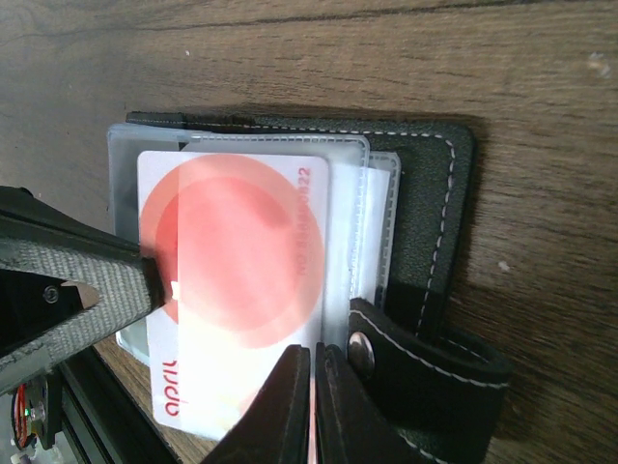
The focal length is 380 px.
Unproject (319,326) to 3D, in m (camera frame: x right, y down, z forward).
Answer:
(0.003, 0.024, 0.094)

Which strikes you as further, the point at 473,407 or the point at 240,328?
the point at 240,328

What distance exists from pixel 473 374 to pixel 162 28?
0.164 m

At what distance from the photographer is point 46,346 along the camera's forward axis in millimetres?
107

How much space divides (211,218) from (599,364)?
0.088 metres

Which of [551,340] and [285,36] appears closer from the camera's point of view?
[551,340]

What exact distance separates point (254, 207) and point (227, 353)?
0.144 ft

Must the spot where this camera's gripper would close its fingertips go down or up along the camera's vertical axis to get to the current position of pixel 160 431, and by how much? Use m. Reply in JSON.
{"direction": "down", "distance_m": 0.061}

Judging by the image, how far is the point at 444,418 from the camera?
0.218ft

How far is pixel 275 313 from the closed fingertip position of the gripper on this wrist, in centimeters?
1.7

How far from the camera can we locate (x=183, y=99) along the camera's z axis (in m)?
0.144

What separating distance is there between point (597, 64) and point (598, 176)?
0.018m

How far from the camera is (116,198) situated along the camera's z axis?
5.82 inches

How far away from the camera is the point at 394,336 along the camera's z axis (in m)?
0.072

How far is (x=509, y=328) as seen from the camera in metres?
0.072

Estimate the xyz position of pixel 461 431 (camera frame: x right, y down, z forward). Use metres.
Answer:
(0.027, 0.035, 0.066)

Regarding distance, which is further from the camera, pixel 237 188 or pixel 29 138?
pixel 29 138

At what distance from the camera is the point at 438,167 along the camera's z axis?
0.075 metres

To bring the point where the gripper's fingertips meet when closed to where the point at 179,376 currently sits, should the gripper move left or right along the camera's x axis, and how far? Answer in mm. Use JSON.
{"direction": "left", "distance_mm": 41}

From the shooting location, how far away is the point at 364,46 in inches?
3.52

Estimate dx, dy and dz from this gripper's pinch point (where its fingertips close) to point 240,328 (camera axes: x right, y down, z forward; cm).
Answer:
(-2.0, -0.8, 0.9)

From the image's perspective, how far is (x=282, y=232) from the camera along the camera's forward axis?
0.093 meters

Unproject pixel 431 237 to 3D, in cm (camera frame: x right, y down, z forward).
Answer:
(2.5, 0.1, 7.7)

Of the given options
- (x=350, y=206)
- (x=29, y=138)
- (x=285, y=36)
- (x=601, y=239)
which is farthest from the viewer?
(x=29, y=138)

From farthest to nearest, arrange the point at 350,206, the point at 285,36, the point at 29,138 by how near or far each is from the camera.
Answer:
the point at 29,138, the point at 285,36, the point at 350,206

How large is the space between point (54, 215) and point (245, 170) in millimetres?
70
